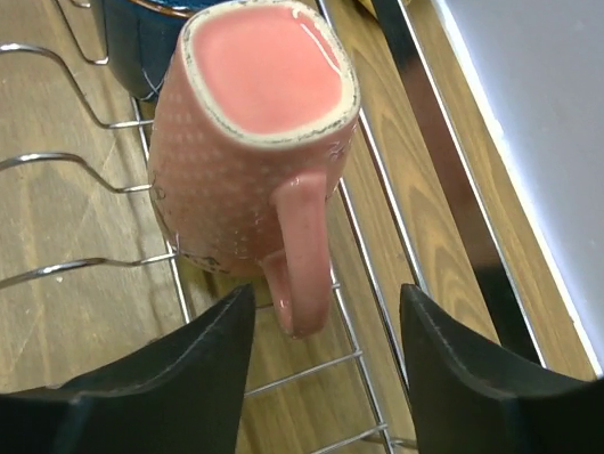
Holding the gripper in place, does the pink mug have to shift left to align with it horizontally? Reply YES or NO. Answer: NO.
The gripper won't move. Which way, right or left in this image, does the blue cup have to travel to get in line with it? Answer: right
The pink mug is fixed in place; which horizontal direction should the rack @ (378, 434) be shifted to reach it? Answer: left
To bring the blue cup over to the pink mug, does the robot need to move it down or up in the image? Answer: down
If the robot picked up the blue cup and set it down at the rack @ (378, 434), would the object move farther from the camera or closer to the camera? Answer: farther
